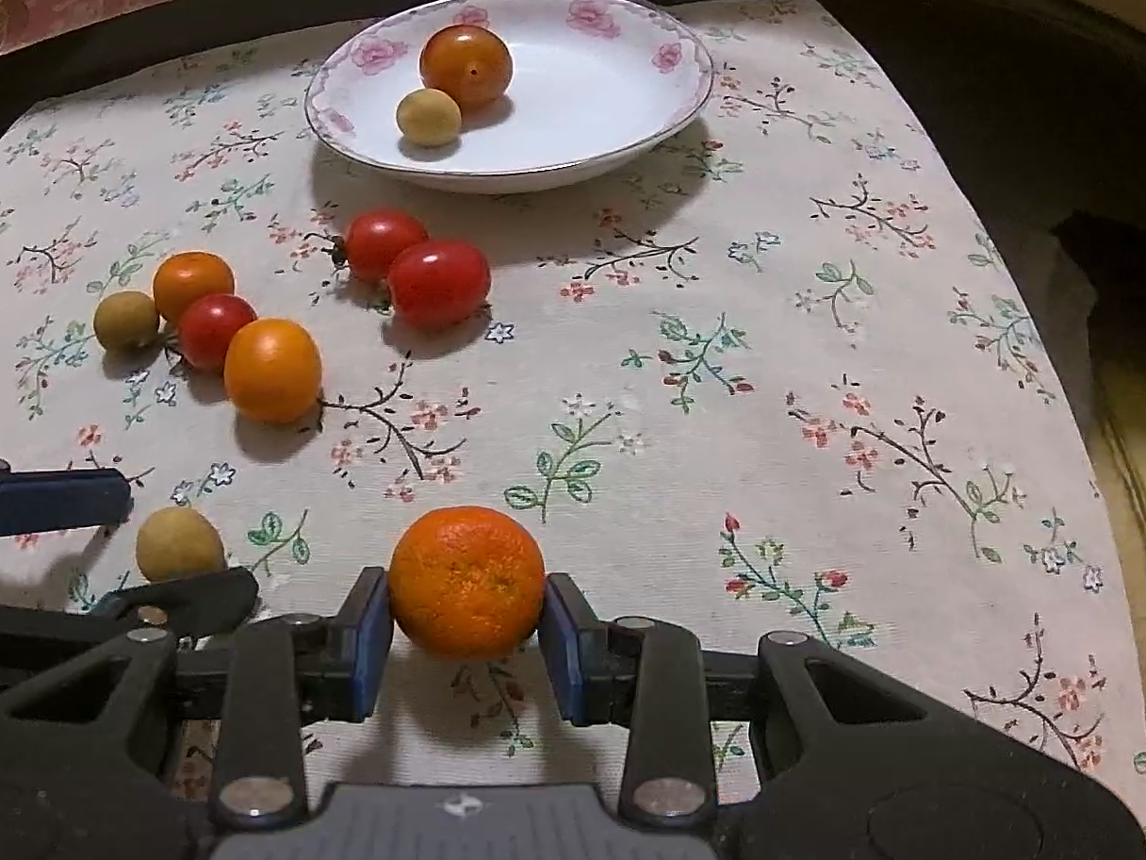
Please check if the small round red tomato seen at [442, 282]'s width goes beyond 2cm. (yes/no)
yes
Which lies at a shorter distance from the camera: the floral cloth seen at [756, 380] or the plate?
the floral cloth
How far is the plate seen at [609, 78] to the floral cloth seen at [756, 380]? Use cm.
roughly 18.4cm
